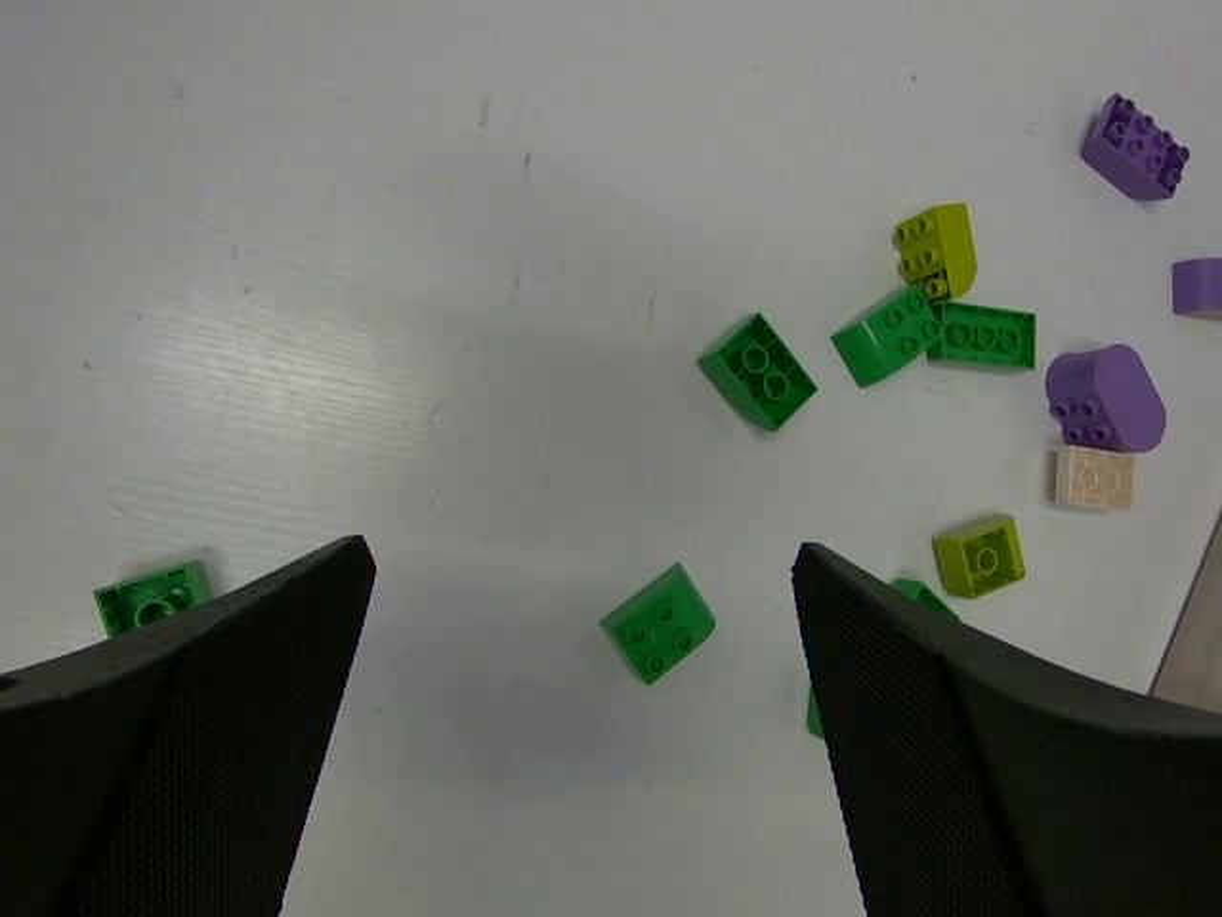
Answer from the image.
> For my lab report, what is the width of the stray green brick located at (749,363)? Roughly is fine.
2 in.
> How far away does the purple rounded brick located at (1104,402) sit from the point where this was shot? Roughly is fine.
16 in.
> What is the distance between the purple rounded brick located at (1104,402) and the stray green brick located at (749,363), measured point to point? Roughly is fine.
8 in.
